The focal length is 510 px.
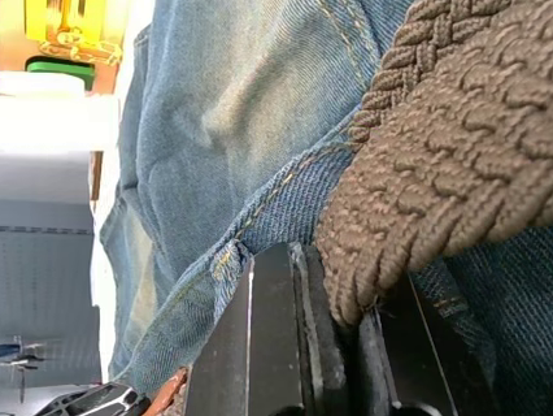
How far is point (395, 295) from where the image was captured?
0.223ft

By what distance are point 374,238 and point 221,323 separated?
2.4 cm

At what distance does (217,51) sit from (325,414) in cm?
18.2

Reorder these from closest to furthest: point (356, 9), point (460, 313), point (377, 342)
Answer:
point (377, 342) → point (460, 313) → point (356, 9)

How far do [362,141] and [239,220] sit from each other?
0.041 metres

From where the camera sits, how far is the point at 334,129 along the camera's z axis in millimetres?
117

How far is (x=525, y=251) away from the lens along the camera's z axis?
81mm

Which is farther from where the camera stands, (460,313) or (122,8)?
(122,8)

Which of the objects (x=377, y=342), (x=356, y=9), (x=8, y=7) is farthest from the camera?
(x=8, y=7)

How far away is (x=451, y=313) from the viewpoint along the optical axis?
0.278 feet

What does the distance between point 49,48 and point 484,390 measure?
2.045 ft

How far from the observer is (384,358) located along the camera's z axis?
60 mm

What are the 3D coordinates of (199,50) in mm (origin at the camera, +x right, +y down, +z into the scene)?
(-33, -68, 226)

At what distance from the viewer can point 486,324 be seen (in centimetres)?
8.6

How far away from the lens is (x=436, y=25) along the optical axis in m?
0.081

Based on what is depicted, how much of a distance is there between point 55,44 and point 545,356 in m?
0.609

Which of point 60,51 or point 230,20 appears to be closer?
point 230,20

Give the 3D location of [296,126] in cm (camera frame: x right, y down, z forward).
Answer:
(0.6, -2.4, 15.6)

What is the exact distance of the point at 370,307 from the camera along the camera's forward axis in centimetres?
6.6

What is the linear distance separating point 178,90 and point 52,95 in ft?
1.398

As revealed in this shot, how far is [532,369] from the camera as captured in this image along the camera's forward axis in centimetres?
8.1

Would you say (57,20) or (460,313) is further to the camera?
(57,20)

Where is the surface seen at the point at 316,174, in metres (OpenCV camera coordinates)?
(0.008, -0.007, 0.109)
